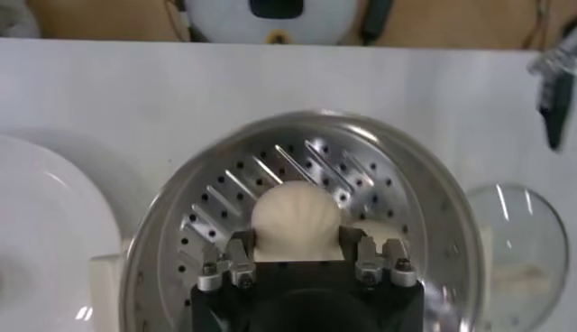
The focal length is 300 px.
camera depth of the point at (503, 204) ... 49.3 cm
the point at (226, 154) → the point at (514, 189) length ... 49.2 cm
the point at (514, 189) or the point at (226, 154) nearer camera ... the point at (226, 154)
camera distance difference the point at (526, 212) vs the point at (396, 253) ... 33.4 cm
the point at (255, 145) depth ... 27.6 cm
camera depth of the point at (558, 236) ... 51.9 cm
